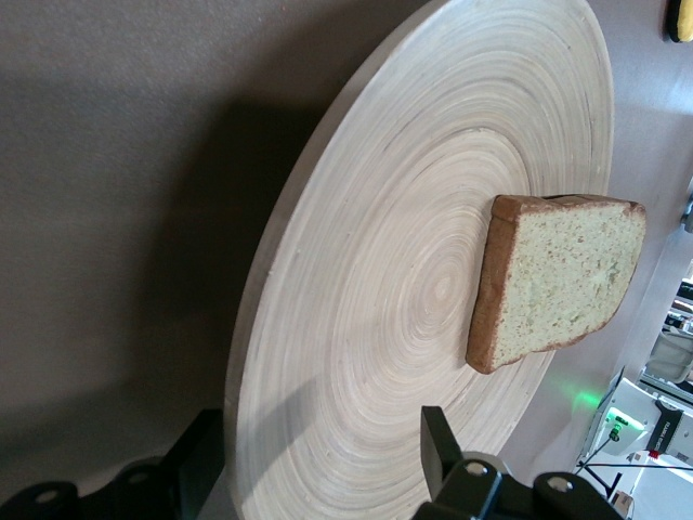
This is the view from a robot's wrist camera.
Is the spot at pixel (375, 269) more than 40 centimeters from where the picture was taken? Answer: No.
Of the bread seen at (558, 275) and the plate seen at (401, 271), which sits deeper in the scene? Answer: The bread.
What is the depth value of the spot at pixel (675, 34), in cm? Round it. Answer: 41 centimeters.
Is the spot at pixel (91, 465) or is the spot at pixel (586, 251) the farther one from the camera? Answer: The spot at pixel (586, 251).
